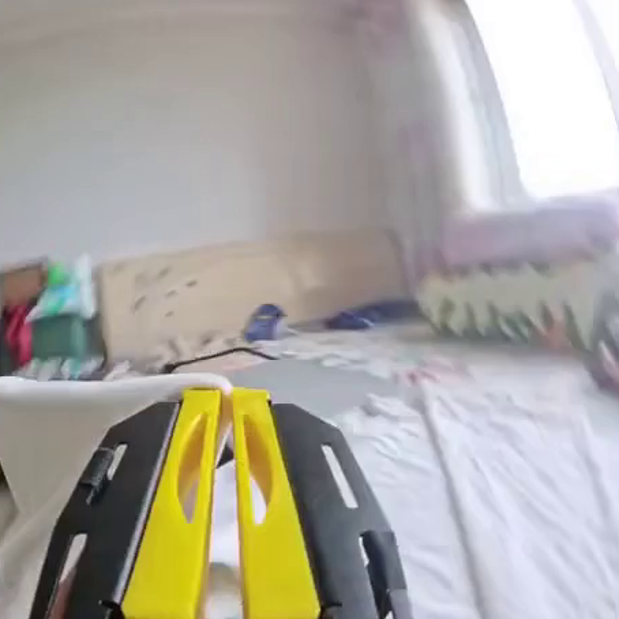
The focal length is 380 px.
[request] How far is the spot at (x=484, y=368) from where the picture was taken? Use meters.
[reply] 1.612 m.
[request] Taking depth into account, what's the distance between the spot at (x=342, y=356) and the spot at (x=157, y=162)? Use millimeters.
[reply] 2664 mm.
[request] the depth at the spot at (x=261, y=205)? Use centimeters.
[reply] 387.2 cm.
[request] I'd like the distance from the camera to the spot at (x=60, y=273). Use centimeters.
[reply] 295.0 cm.
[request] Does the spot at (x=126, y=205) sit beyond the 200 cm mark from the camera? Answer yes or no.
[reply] Yes.
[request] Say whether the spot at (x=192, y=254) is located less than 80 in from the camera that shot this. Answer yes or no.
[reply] No.
